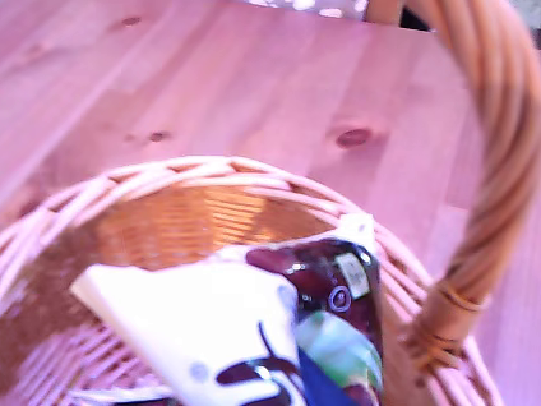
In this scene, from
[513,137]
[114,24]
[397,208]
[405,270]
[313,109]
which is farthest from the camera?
[114,24]

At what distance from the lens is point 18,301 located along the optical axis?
8.29 inches

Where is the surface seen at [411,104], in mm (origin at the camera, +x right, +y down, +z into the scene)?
(110, -77, 463)

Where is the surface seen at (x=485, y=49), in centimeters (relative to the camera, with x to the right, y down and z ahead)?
(3.9, -2.8, 10.8)

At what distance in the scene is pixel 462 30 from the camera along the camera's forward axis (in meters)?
0.106

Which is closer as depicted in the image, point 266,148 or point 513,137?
point 513,137

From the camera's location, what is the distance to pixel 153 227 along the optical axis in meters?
0.251

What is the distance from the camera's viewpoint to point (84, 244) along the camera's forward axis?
235mm

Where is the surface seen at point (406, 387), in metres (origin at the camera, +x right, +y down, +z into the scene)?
(0.046, 0.063, 0.195)

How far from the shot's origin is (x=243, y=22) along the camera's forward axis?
553 millimetres

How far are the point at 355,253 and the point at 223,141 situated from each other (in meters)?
0.307

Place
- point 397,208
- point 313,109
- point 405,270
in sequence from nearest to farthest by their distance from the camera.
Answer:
point 405,270 → point 397,208 → point 313,109

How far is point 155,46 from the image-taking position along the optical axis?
0.528 metres

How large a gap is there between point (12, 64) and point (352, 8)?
0.310 meters

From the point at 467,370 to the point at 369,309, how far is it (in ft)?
0.194

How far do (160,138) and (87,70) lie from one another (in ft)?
0.386

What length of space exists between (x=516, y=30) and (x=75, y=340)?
0.220 meters

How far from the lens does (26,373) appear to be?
22.8 cm

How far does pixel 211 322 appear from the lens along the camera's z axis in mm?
87

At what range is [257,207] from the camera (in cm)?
24.4

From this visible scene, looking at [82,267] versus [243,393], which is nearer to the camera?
[243,393]

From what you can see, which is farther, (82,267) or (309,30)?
(309,30)

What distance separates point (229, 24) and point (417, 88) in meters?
0.190
